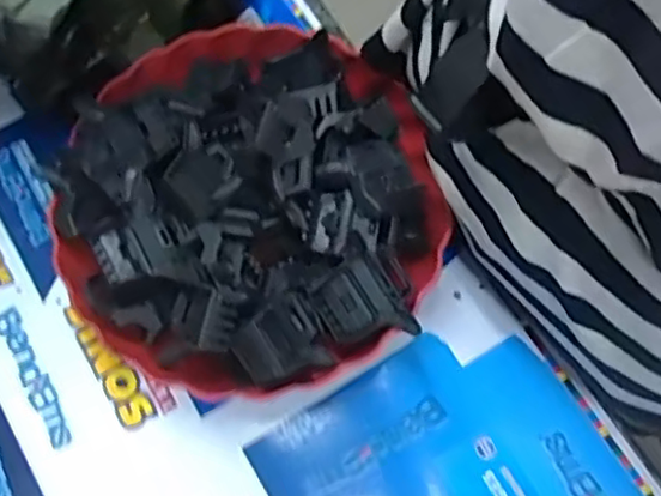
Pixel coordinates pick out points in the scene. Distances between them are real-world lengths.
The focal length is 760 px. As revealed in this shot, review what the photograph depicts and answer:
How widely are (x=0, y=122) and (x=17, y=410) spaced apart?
211mm

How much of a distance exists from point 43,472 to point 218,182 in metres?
0.212

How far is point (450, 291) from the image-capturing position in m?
0.505

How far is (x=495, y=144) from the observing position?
37.1 centimetres

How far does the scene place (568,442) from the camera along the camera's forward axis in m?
0.475

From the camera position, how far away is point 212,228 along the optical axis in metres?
0.443

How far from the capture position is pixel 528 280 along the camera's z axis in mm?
404

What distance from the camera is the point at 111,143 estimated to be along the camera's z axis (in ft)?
1.547

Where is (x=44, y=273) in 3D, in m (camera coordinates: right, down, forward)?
(-0.197, 0.018, 0.515)

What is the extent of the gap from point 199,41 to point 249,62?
0.037m

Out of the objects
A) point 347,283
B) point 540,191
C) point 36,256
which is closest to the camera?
point 540,191

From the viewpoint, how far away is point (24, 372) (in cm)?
48.8

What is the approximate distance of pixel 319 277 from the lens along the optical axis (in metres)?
0.475

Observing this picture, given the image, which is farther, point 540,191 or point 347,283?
point 347,283

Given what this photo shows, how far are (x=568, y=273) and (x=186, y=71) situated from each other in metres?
0.286

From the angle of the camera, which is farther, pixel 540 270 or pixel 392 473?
pixel 392 473

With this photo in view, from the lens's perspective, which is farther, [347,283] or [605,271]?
[347,283]

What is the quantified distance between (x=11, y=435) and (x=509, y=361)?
1.054 ft

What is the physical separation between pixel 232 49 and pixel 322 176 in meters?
0.119

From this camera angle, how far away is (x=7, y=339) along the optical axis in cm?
49.5

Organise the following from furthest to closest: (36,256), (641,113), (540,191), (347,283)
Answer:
1. (36,256)
2. (347,283)
3. (540,191)
4. (641,113)

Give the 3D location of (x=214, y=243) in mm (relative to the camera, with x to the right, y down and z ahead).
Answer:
(-68, -2, 441)

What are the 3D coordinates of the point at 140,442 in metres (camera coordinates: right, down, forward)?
(-0.120, 0.123, 0.476)
